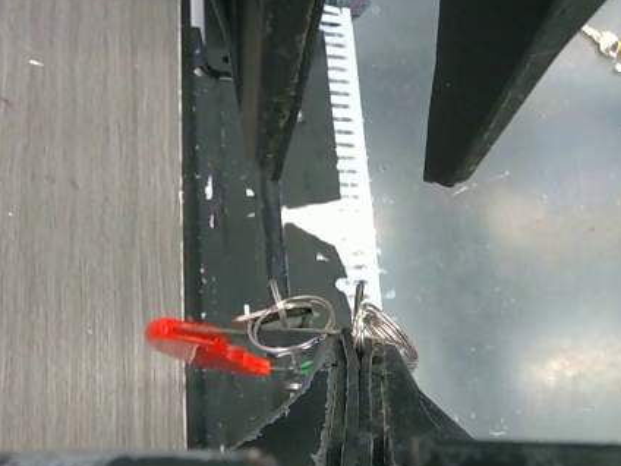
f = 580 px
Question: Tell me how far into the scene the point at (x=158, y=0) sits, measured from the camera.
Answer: 18.2in.

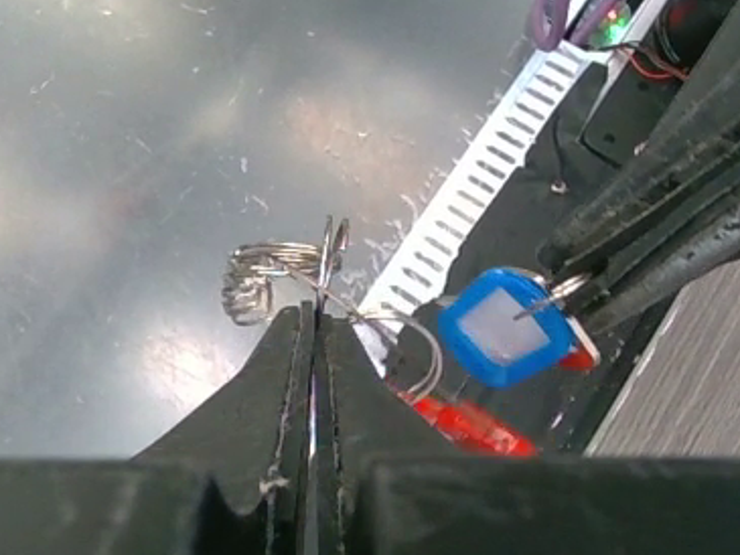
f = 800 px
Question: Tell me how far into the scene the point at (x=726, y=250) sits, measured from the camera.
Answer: 4.7in.

